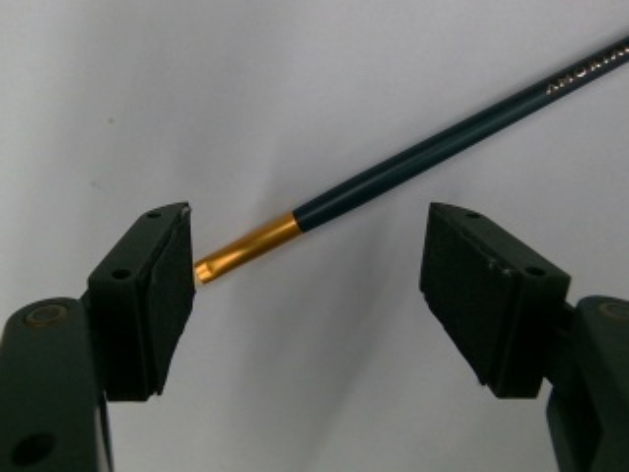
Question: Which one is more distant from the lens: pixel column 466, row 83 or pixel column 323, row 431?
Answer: Pixel column 323, row 431.

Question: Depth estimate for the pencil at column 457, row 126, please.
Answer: ~11.6 cm.

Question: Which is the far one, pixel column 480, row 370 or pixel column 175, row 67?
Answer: Pixel column 175, row 67.

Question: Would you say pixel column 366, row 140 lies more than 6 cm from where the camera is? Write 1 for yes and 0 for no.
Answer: 1

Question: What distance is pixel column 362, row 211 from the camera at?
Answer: ~12.6 cm.

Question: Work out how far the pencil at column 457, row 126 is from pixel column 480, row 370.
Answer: ~6.3 cm.

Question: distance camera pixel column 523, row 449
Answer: ~14.6 cm.

